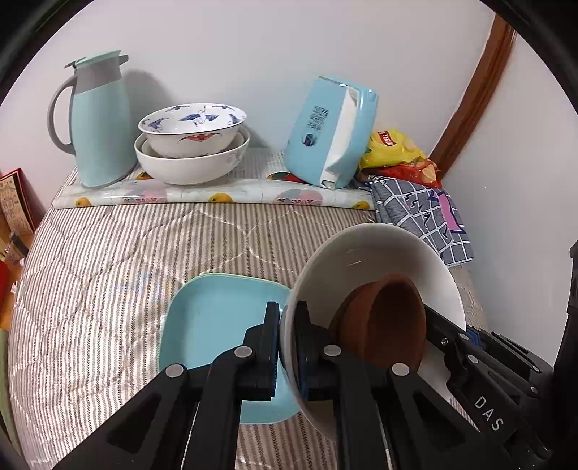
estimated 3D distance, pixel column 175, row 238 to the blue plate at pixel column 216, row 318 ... 13 centimetres
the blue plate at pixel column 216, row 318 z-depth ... 21 centimetres
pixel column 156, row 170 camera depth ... 26 centimetres
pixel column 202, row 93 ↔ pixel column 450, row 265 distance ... 62 centimetres
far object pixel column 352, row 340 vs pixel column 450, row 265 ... pixel column 450, row 265
